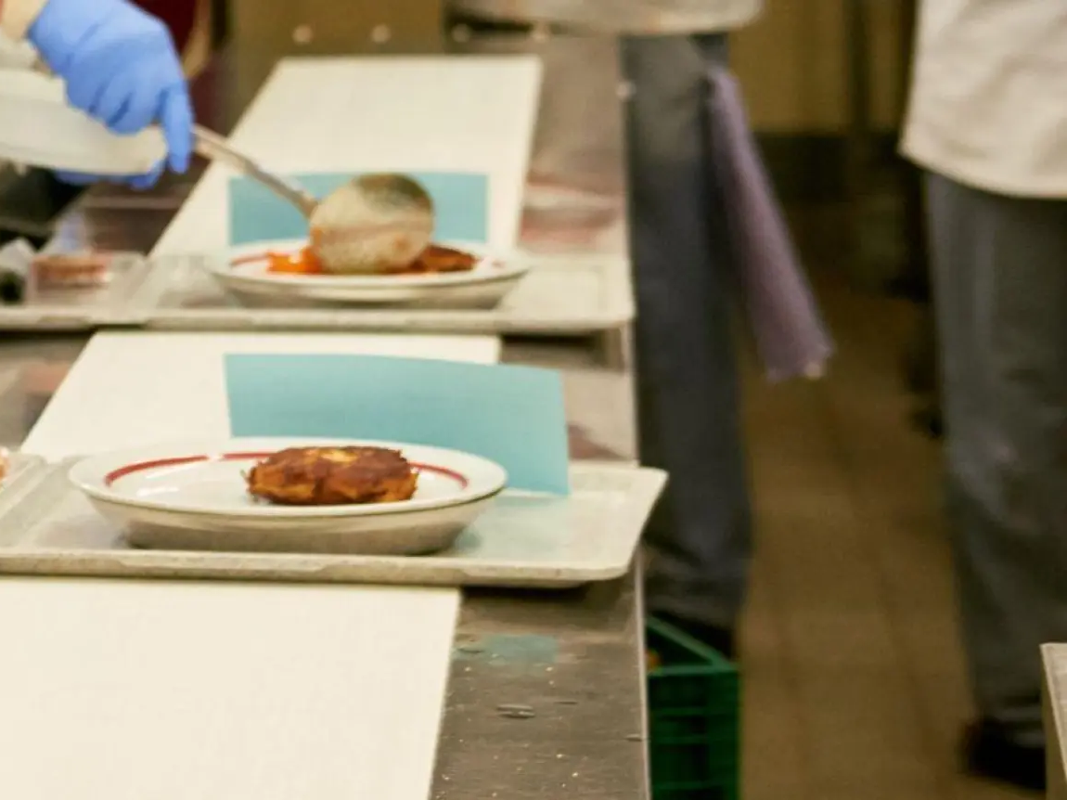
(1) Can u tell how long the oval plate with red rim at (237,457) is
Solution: ~0.25 m.
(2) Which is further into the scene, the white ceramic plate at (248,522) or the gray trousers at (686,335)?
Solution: The gray trousers.
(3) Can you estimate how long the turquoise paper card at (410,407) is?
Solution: ~0.20 m.
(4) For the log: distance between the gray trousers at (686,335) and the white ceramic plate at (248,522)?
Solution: ~1.82 m.
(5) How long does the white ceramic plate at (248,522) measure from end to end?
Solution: ~0.23 m.
